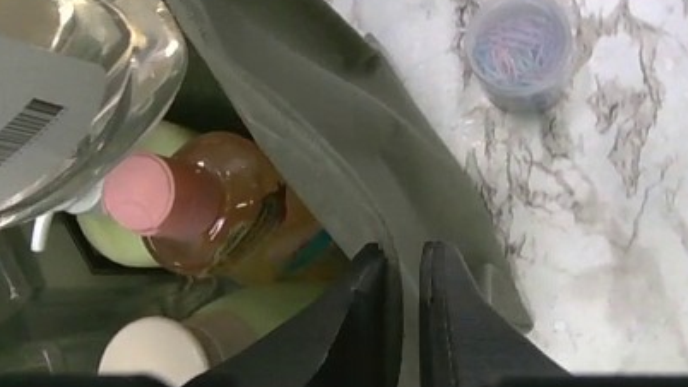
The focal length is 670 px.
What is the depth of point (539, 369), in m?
0.080
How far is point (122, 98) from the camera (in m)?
0.136
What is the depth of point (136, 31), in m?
0.134
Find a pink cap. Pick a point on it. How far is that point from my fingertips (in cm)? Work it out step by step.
Where the fingertips would meet: pixel (406, 258), depth ≈ 14.9 cm
Pink cap: pixel (156, 196), depth ≈ 23.6 cm
Forward = object depth − fingertip depth = 23.6 − 14.9 = 8.7 cm
Right of the fingertips ≈ -9.3 cm
Down from the fingertips ≈ -1.1 cm
Distance = √(forward² + right² + down²) = √(8.7² + (-9.3)² + (-1.1)²) = 12.8 cm
